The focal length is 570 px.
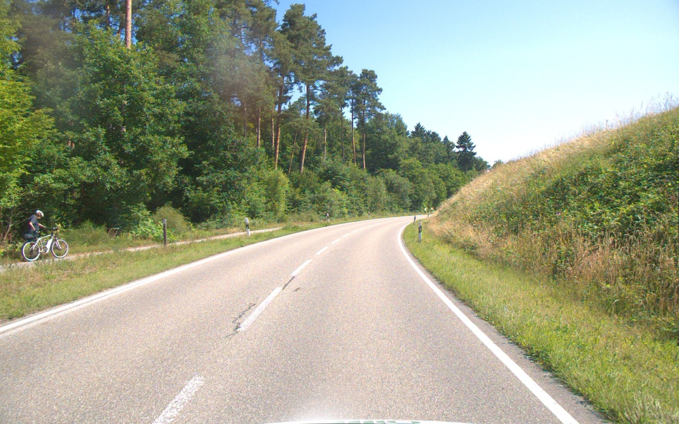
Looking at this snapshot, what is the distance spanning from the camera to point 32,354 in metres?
5.73

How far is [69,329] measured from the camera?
6.90 meters

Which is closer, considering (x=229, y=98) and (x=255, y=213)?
(x=229, y=98)

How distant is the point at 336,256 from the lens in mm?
18000

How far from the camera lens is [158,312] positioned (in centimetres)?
808

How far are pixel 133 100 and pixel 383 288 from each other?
22.7 m

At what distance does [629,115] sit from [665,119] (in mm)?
3317

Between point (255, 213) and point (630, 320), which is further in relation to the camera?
point (255, 213)

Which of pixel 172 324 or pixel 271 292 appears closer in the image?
pixel 172 324

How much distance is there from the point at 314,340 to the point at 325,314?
58.7 inches

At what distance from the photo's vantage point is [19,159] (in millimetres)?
20949

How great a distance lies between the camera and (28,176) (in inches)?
949

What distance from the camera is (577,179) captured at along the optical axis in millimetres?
16916

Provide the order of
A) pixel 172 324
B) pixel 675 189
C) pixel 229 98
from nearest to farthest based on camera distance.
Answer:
pixel 172 324
pixel 675 189
pixel 229 98

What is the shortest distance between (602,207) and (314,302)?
25.5 feet

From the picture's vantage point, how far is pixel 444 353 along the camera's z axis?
19.9 feet

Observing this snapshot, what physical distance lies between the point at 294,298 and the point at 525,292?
13.3ft

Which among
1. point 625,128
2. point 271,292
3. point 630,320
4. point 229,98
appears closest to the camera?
point 630,320

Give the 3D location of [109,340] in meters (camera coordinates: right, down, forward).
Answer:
(-2.65, 1.41, 6.42)

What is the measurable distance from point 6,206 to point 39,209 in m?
1.96

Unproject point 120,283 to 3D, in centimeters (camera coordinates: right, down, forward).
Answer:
(-428, 136, 1087)

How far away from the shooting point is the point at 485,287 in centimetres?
979

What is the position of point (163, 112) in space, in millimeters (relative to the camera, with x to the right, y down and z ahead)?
(-9398, -4729, 29575)
